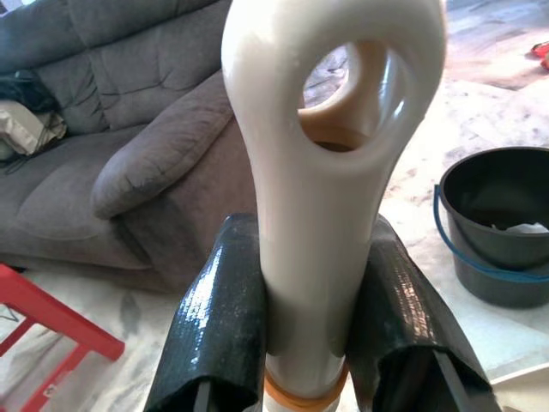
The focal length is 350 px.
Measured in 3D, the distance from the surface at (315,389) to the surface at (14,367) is 155 cm.
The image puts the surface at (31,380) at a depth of 115 cm.
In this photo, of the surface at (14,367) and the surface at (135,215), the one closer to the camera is the surface at (135,215).
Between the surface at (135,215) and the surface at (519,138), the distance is 133 cm.
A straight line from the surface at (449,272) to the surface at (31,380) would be 135 cm long.
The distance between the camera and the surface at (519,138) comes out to 128 cm.
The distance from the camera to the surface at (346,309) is 7 cm.
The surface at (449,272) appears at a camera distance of 95 cm.
